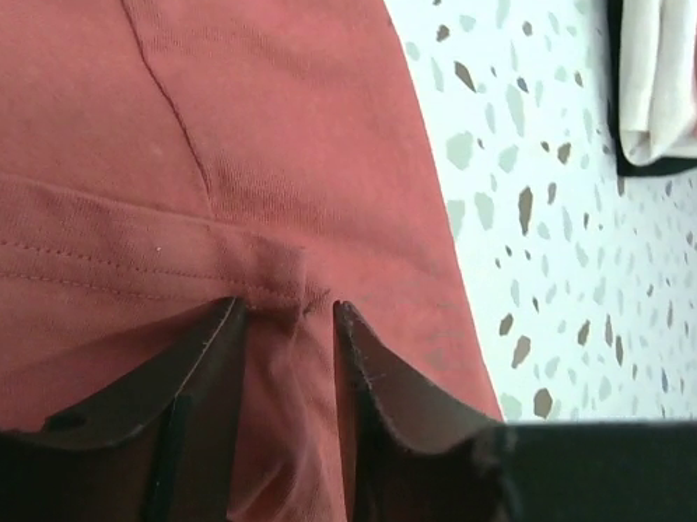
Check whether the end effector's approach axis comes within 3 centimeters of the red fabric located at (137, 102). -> No
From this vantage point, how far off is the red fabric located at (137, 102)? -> Close to 12.6 centimeters.
